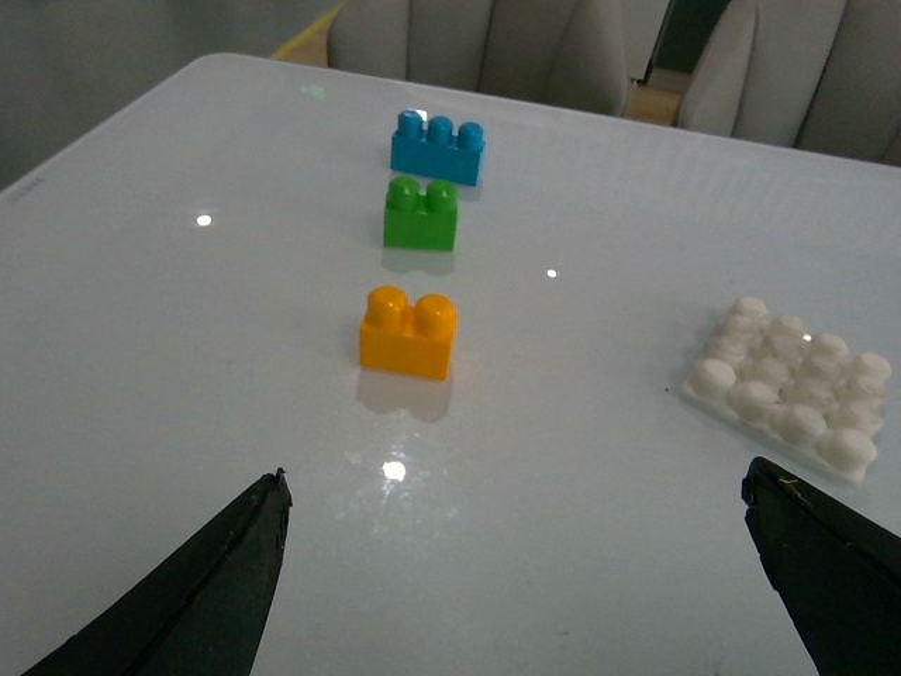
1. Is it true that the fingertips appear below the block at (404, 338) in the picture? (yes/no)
Yes
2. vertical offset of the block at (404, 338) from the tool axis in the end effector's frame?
11.2cm down
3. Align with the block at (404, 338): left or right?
left
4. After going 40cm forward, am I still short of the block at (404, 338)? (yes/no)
No
